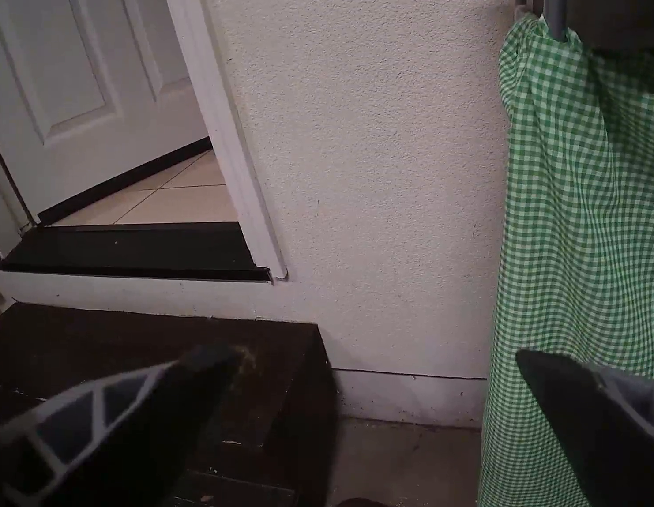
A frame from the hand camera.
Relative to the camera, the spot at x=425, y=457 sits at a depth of 37.2 inches.
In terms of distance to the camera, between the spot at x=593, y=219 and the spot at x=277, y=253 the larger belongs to the spot at x=277, y=253.
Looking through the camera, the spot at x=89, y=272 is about 39.1 inches away.
